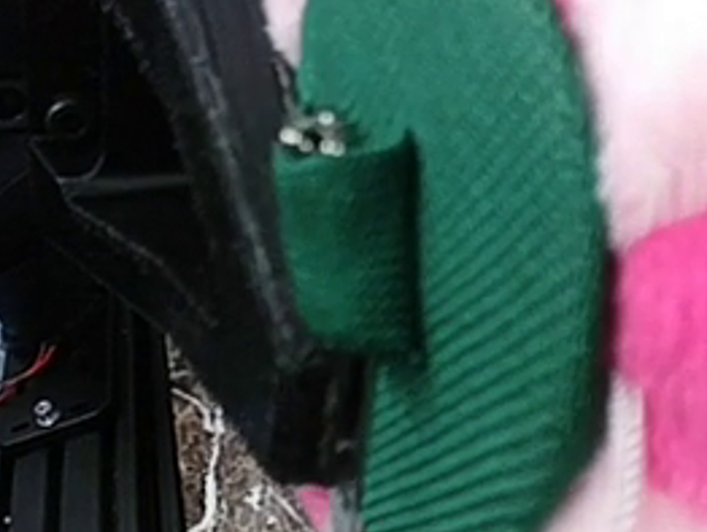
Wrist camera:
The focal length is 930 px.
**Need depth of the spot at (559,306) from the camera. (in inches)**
About 1.5 inches.

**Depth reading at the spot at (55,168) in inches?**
About 4.5 inches.

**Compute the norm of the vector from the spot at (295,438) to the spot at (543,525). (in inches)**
About 1.1 inches.

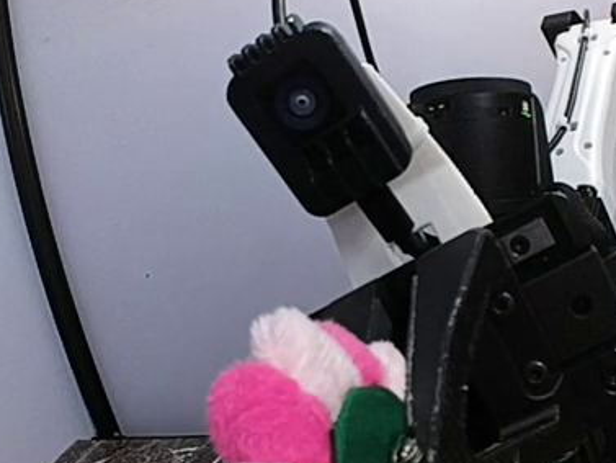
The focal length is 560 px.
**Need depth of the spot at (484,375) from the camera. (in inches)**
About 5.3 inches.

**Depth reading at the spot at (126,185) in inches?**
About 30.6 inches.

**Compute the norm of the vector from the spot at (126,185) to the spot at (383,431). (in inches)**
About 29.6 inches.

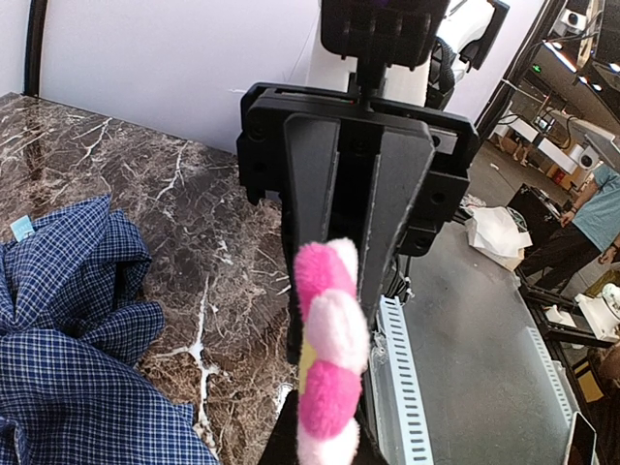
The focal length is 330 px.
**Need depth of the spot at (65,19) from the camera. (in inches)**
About 19.0 inches.

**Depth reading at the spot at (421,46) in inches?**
About 3.5 inches.

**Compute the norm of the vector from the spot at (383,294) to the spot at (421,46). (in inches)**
About 16.7 inches.

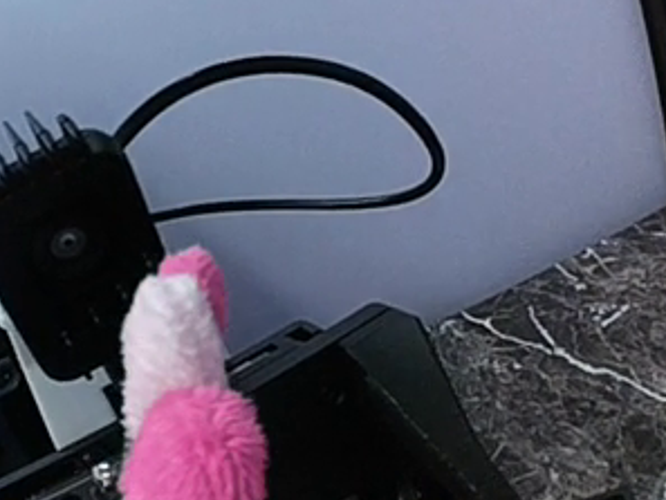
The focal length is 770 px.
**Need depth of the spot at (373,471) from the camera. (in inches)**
About 8.3 inches.

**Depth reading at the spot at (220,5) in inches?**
About 26.6 inches.

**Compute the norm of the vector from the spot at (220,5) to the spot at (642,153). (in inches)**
About 20.7 inches.

